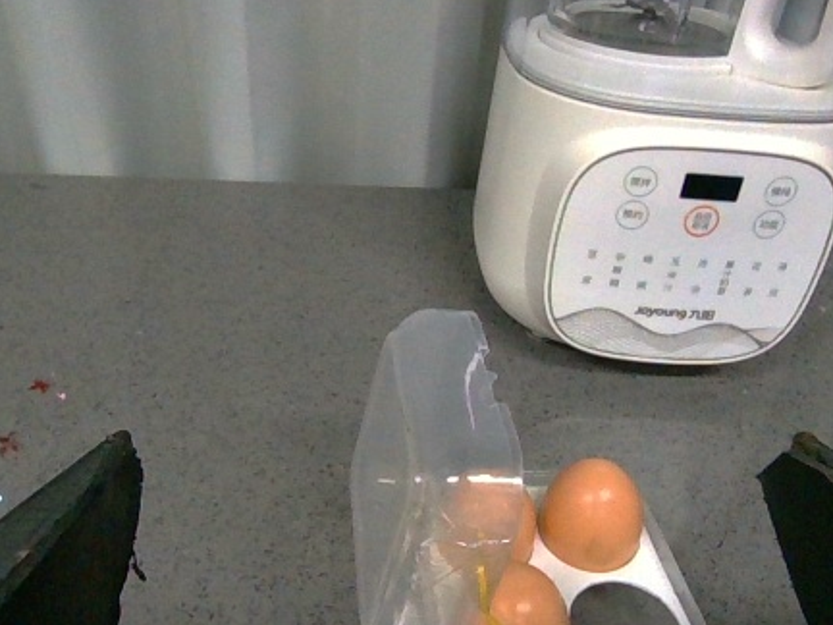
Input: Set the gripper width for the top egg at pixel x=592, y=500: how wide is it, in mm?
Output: approx. 41mm
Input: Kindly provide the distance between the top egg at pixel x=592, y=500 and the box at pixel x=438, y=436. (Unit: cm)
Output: approx. 11.9cm
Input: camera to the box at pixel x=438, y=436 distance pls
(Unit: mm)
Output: approx. 224mm
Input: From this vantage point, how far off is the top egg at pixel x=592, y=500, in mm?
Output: approx. 311mm
